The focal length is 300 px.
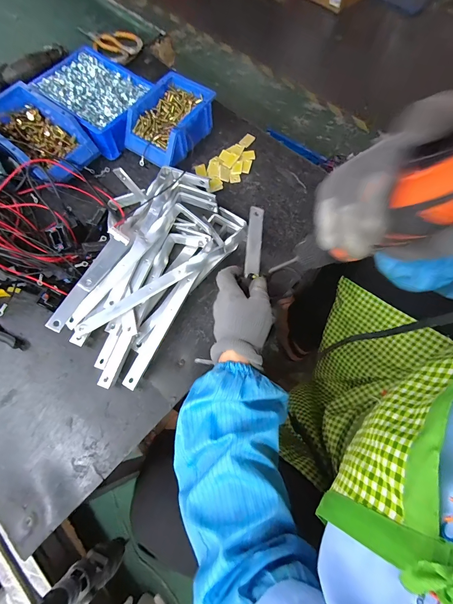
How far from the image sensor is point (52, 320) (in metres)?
0.422

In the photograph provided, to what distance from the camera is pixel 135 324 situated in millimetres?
422

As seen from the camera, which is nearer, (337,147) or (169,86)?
(169,86)

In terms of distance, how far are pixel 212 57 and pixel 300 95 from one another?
67.7 cm

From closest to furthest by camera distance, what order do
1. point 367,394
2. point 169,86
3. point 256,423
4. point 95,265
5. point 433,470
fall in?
point 433,470 < point 256,423 < point 95,265 < point 367,394 < point 169,86

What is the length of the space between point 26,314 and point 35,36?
70.5cm

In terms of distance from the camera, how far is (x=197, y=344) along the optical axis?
43.2 centimetres

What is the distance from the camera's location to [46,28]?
27.65 inches

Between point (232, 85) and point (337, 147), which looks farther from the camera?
point (232, 85)

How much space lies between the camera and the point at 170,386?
0.410 metres

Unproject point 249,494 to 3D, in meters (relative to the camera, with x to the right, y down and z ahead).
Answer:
(0.021, 0.177, 0.272)

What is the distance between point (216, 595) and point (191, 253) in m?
0.406

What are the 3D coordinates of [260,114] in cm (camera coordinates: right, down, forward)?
(20.2, -112.7, 178.2)

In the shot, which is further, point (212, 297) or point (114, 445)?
point (212, 297)

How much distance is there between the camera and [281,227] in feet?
1.652

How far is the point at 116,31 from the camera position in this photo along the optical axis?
2.213ft

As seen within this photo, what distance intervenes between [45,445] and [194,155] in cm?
52.9

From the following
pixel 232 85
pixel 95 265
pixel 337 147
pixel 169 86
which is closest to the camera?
pixel 95 265

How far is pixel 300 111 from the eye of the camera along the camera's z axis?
5.749ft

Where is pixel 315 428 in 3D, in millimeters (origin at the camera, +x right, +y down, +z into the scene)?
(154, 218, 511)

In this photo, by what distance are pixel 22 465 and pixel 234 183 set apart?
0.529m

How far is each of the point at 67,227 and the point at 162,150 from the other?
0.208 m

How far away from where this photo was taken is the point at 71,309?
1.433ft
